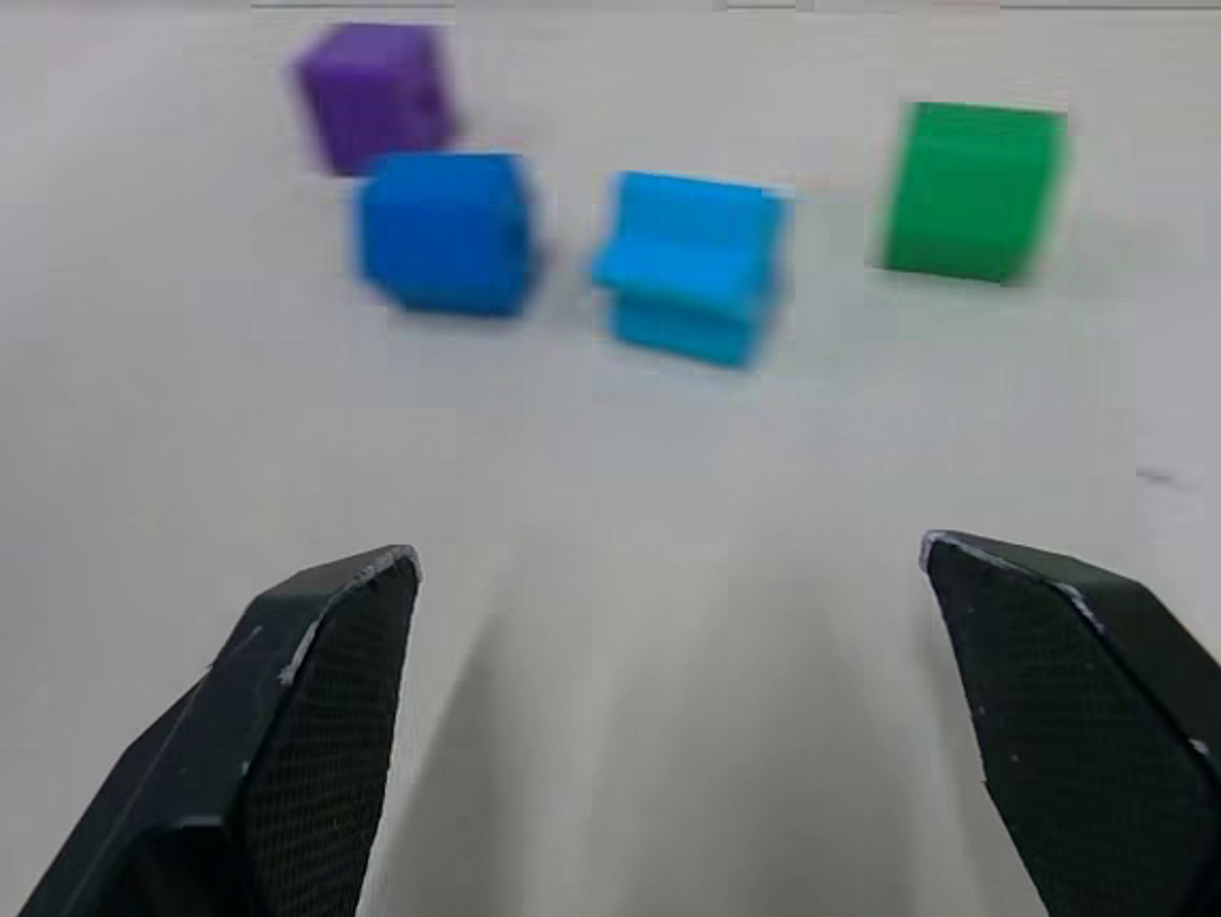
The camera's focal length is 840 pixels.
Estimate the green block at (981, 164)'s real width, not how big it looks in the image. Maybe 0.028 m.
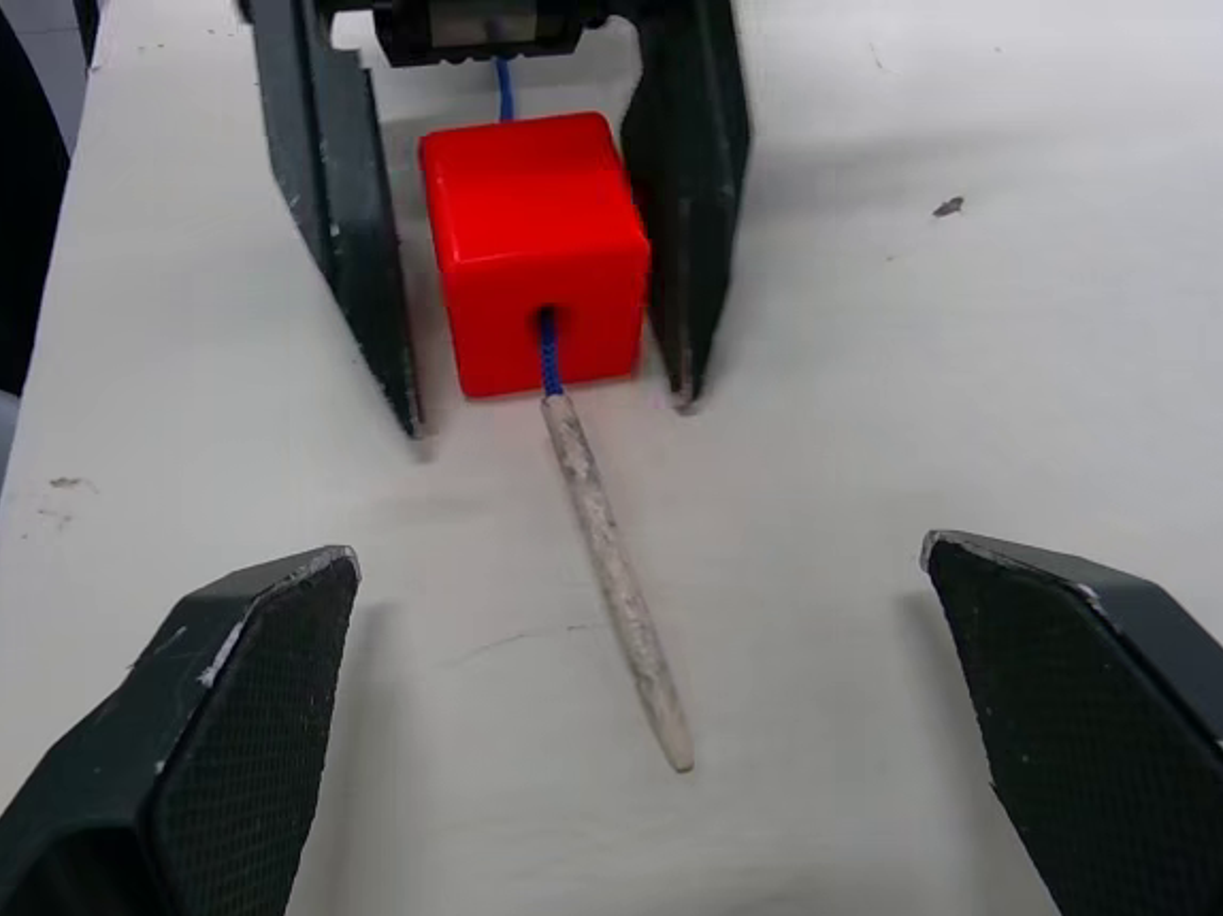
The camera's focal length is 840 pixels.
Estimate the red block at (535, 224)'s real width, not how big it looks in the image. Maybe 0.028 m.
